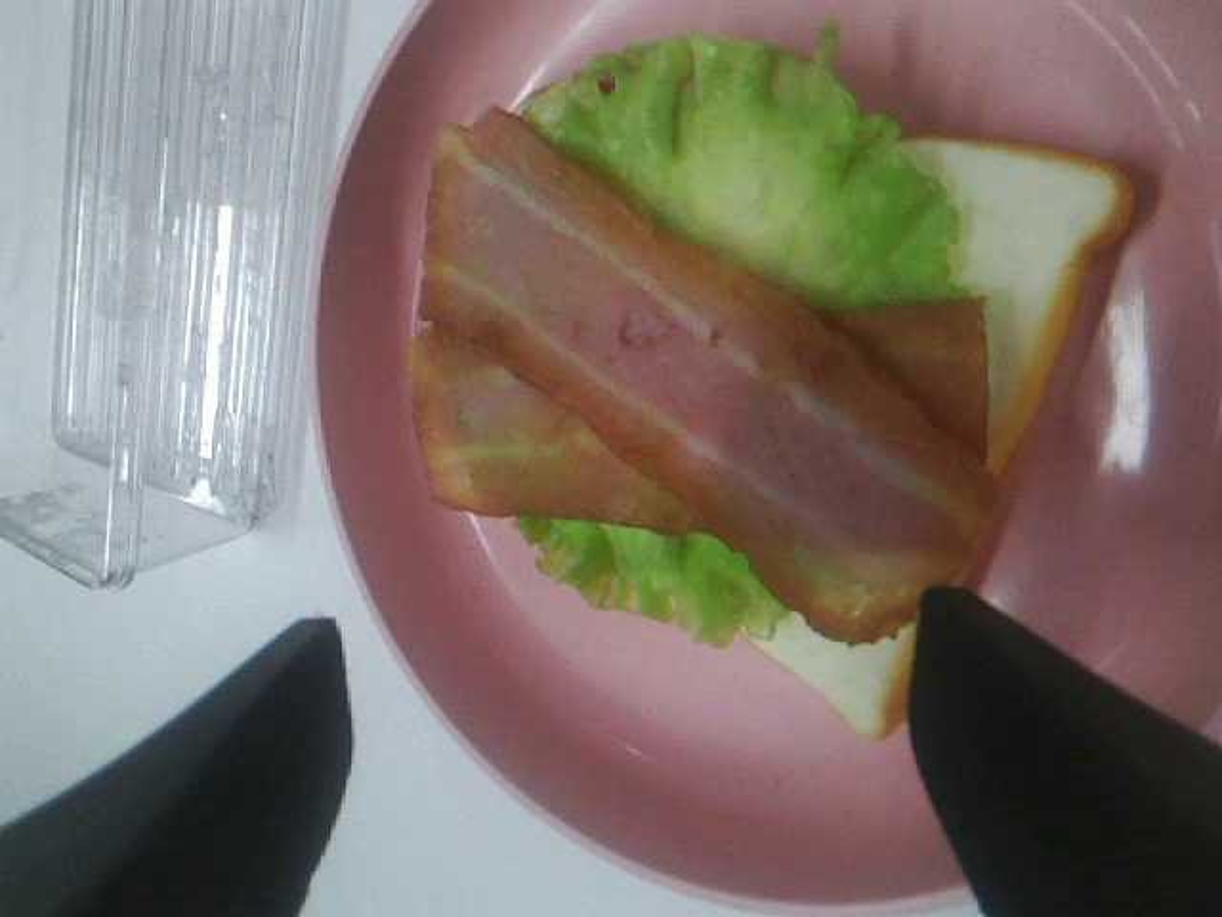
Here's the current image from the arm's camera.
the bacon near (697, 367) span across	4 cm
